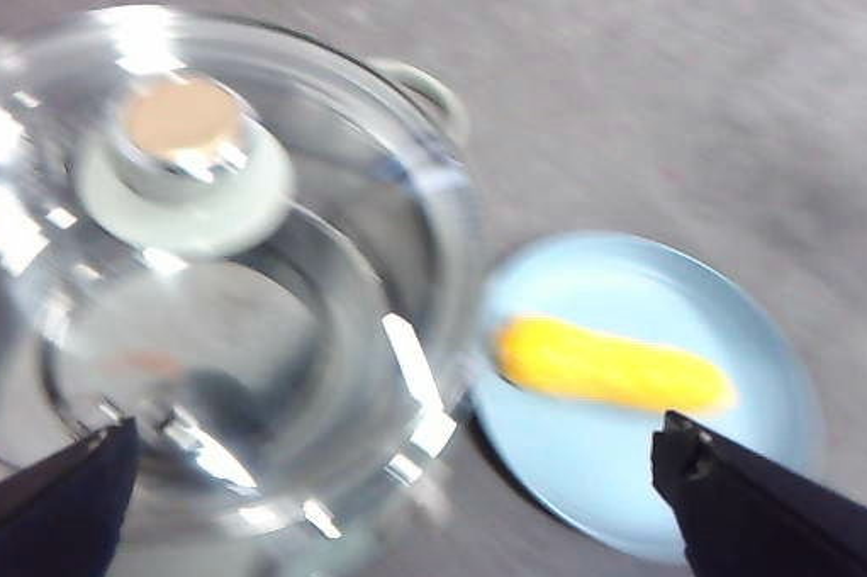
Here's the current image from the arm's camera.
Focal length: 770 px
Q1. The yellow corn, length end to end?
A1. 14.6 centimetres

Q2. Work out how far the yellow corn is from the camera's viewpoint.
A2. 41.9 centimetres

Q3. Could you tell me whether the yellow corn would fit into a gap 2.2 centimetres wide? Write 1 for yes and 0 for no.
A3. 0

